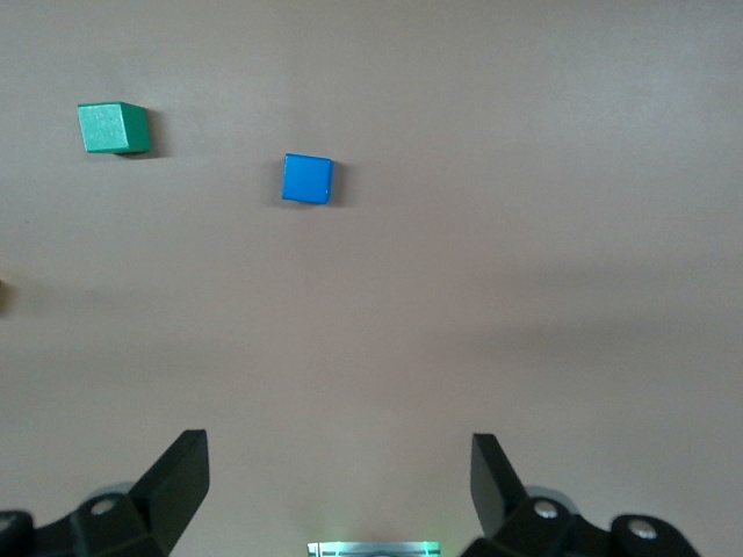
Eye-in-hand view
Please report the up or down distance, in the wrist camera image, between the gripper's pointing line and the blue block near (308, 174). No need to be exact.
Up 0.14 meters.
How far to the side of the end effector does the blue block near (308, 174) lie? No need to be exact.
Left 0.06 meters.
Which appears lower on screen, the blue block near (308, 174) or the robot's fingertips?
The robot's fingertips.
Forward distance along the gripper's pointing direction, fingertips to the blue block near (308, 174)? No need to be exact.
Approximately 0.35 meters.
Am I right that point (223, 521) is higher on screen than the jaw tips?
No.
